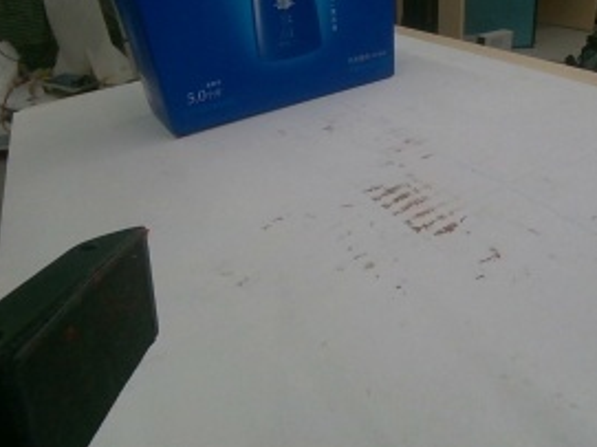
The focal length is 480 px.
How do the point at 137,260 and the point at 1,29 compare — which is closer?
the point at 137,260

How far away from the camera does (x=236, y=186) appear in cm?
40.6

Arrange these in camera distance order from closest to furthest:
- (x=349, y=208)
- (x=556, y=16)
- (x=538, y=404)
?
(x=538, y=404) < (x=349, y=208) < (x=556, y=16)

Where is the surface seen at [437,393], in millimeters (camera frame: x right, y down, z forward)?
(63, 77, 212)

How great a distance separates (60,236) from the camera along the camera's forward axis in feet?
1.260

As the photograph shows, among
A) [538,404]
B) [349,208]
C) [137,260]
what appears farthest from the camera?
[349,208]

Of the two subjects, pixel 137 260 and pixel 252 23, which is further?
pixel 252 23

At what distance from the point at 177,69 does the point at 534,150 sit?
0.338 meters

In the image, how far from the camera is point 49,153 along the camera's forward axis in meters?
0.542

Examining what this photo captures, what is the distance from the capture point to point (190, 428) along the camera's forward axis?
0.725 ft

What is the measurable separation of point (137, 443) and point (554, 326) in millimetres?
204

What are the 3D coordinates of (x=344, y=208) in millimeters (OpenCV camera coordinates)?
(35, -11, 351)

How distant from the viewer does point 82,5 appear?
2.391m

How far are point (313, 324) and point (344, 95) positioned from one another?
35.0cm

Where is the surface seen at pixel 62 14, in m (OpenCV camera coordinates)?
(-1.168, -1.044, 2.457)

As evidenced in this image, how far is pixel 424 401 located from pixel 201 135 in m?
0.379

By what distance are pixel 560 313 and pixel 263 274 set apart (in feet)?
0.563

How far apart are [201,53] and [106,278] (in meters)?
0.441

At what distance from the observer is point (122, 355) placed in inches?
3.26

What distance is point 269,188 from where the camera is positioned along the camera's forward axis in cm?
39.5

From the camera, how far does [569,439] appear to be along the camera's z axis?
18.3 centimetres

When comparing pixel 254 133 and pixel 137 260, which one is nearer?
pixel 137 260

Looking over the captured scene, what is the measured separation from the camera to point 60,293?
70 mm
